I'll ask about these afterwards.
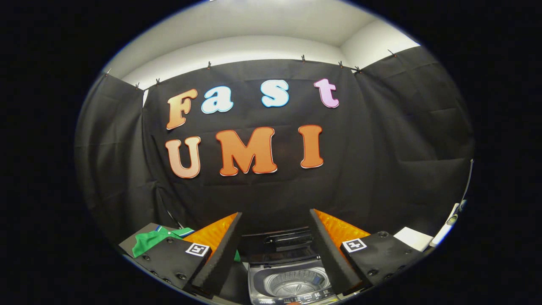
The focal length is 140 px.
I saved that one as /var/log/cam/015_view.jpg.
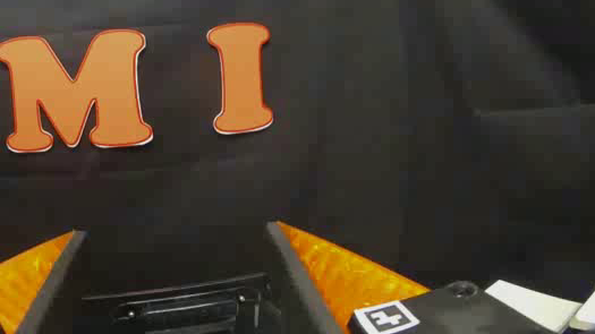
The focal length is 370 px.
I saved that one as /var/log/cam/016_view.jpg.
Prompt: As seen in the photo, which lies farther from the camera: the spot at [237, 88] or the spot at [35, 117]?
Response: the spot at [237, 88]

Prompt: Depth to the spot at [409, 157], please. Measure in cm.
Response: 121.6 cm

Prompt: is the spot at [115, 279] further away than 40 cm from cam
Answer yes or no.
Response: yes

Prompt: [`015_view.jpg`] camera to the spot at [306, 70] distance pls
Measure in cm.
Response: 89.4 cm

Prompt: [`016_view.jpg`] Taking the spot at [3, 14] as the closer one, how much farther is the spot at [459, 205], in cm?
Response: 53.9 cm

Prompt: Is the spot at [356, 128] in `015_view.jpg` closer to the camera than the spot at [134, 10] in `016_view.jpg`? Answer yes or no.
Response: no

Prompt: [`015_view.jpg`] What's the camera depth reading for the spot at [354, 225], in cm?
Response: 92.7 cm

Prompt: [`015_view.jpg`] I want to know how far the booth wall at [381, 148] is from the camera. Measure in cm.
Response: 86.4 cm

